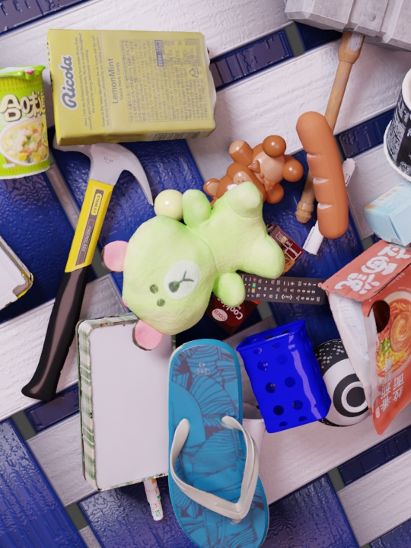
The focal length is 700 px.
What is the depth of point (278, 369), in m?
0.834
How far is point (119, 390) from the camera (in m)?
0.820
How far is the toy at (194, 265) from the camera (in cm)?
80.4
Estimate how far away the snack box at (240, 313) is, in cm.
88.7
